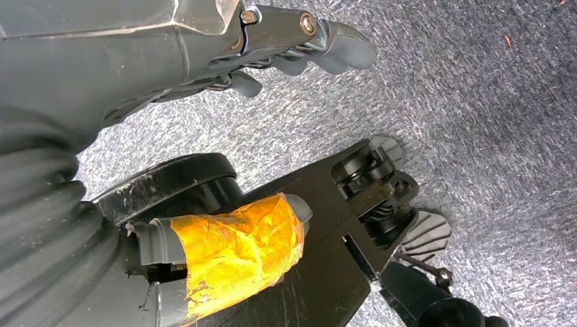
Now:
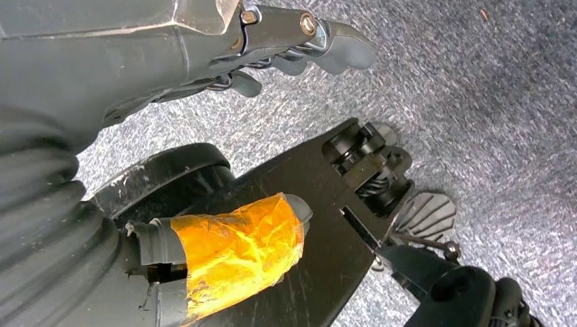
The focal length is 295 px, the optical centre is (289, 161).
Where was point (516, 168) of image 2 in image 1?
[517, 199]
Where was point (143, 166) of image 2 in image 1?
[151, 176]
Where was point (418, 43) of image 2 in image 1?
[437, 60]
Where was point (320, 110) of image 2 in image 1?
[329, 114]
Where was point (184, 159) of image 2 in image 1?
[193, 171]
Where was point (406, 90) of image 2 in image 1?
[418, 106]
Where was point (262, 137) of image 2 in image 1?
[268, 135]
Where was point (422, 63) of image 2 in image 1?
[438, 81]
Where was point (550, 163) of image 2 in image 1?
[551, 199]
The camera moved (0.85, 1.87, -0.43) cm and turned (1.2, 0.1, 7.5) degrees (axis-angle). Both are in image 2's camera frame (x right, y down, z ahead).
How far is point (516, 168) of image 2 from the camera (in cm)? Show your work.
Match in image 1: (517, 199)
Lens distortion: small
Corrected for the turn = (517, 199) rotated by (-1.2, -0.1, -7.5) degrees = (520, 175)
Disparity in y = 175 - 168 = 7 px, too small to triangulate
Depth by eye ~ 83.3 cm
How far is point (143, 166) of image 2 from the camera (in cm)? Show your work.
Match in image 1: (151, 176)
Lens distortion: small
Corrected for the turn = (151, 176) rotated by (-1.2, -0.1, -7.5) degrees = (154, 200)
Disparity in y = 200 - 166 = 34 px
Pixels from centre = 200 - 161 = 39 px
Depth = (focal length * move down - pixels from centre * move ahead) / disparity = (295 * 1.87 - 39 * (-0.43)) / 34 = (551.65 - (-16.77)) / 34 = 568.42 / 34 = 16.7 cm
